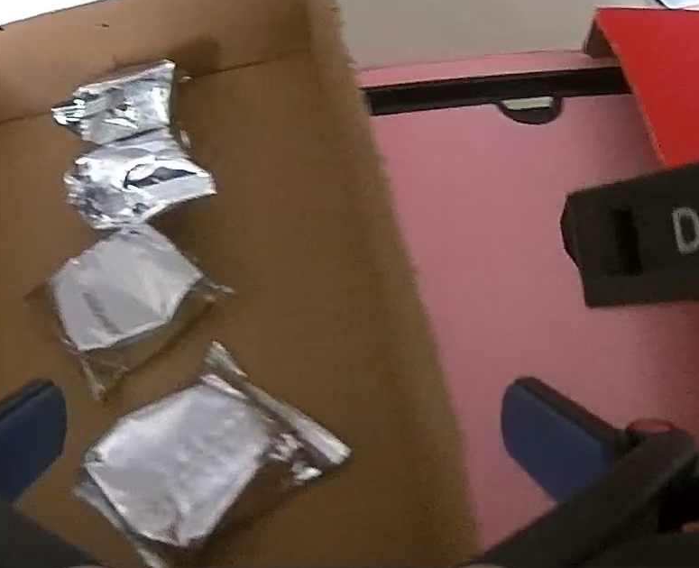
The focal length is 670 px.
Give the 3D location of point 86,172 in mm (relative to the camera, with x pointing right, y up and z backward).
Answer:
(-123, 52, -295)

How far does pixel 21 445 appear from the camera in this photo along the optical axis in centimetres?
11.3

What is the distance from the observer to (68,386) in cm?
30.0

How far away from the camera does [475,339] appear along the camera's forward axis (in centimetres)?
31.2

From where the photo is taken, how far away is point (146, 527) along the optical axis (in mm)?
240

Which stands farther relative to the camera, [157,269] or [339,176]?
[339,176]

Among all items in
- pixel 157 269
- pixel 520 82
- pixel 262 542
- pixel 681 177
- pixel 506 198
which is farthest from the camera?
pixel 520 82

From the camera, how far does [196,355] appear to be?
0.995 ft

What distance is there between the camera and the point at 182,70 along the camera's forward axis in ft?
1.265

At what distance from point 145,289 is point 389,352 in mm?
113

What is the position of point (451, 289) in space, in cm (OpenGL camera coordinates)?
(5.0, -0.3, -32.5)

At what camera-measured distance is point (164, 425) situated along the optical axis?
0.263 metres

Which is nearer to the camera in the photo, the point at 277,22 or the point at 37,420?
the point at 37,420

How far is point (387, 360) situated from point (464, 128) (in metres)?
0.150

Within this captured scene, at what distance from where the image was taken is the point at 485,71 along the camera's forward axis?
0.394m

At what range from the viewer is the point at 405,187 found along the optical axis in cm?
35.4

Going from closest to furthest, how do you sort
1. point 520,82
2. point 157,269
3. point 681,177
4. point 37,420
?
point 681,177 < point 37,420 < point 157,269 < point 520,82

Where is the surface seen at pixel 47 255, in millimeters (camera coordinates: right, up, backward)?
(-163, 14, -338)

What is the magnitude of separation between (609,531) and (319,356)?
238 millimetres

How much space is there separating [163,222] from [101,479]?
0.480ft

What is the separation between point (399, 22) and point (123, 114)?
0.572m

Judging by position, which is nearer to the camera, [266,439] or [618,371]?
[266,439]

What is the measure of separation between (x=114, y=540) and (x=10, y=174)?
231 millimetres
